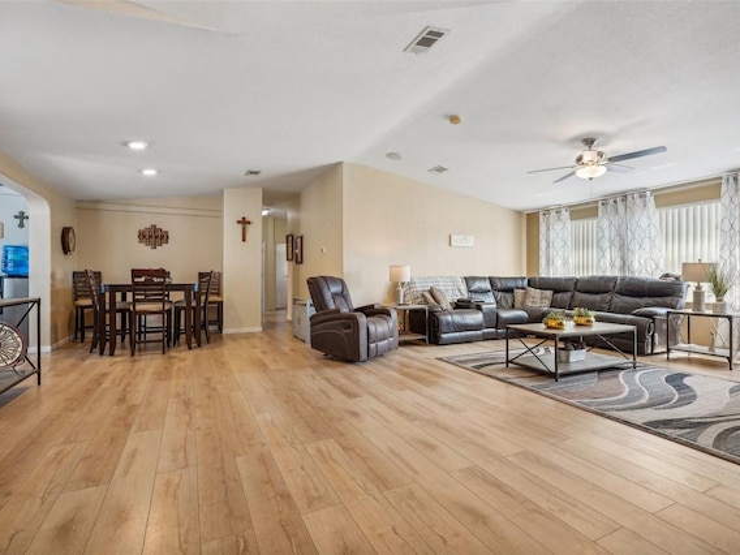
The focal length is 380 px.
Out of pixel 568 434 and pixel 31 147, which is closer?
pixel 568 434

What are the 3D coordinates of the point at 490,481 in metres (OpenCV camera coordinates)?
(0.59, 1.01, 1.91)

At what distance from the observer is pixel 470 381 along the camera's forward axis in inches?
147

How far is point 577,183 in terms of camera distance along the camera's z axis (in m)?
6.05

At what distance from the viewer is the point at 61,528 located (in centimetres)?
148

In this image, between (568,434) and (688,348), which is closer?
(568,434)

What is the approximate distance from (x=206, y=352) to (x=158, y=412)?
222 centimetres

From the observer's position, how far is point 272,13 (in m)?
2.12

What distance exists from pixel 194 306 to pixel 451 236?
4.50m

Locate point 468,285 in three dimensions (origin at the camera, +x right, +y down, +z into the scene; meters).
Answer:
(1.71, 0.15, 6.79)

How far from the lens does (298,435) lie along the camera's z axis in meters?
2.42

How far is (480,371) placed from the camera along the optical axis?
13.3ft

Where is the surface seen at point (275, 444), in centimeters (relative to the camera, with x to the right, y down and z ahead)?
(-57, 101, 228)

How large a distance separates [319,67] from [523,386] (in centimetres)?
321

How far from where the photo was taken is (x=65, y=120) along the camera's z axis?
315 cm

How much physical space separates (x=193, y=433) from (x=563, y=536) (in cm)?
211

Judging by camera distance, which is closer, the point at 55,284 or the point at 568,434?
the point at 568,434

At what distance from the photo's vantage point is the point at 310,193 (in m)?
6.99

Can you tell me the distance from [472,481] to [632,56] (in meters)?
3.31

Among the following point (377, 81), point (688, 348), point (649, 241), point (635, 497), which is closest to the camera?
point (635, 497)

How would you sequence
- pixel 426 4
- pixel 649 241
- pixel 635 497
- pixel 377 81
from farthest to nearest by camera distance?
pixel 649 241 > pixel 377 81 > pixel 426 4 > pixel 635 497

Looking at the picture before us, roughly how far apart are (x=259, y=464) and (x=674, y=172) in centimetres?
623

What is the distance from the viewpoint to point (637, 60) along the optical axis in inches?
121
